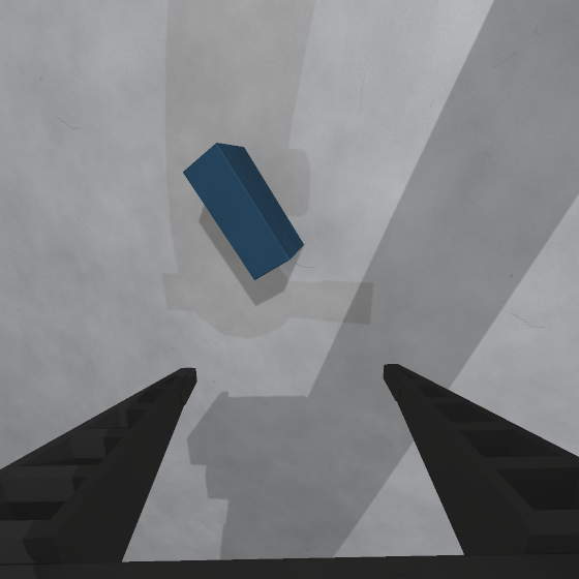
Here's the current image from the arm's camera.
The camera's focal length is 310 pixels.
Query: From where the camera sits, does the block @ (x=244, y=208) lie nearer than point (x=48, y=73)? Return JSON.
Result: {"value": true}
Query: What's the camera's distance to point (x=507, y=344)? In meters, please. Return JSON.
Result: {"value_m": 0.194}
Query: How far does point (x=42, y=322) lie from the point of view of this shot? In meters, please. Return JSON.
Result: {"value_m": 0.297}
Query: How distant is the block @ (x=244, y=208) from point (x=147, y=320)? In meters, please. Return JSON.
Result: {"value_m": 0.152}
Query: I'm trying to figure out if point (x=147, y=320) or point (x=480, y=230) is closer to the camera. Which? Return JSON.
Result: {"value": "point (x=480, y=230)"}
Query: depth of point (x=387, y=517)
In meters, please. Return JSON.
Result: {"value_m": 0.273}
